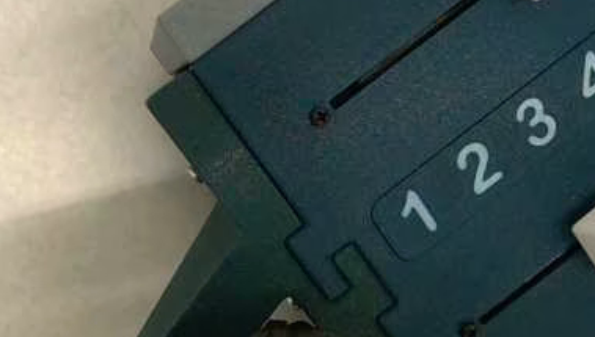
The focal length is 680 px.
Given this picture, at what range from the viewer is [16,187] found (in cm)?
20.2

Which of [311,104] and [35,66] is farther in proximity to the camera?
[35,66]

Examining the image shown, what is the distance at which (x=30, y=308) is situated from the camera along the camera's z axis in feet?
0.678

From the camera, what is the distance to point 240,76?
128 mm

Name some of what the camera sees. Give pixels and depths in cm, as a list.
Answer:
- dark handle (203,303): 13.2 cm

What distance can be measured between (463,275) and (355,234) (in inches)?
0.99

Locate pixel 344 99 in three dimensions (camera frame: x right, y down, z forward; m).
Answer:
(0.009, -0.013, 0.134)

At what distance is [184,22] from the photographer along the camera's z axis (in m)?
0.127

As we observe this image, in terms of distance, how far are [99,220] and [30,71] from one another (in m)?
0.049

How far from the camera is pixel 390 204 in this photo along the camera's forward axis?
13.6 cm

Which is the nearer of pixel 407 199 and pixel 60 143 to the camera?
pixel 407 199

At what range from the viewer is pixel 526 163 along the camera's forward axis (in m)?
0.142

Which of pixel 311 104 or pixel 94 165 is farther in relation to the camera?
pixel 94 165

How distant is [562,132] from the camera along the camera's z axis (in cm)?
14.3

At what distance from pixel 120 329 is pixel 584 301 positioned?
138 mm

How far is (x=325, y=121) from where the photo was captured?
13.1cm

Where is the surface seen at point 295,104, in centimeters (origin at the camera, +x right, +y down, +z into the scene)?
(-0.1, -1.2, 13.0)

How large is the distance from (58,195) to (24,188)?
0.010 m
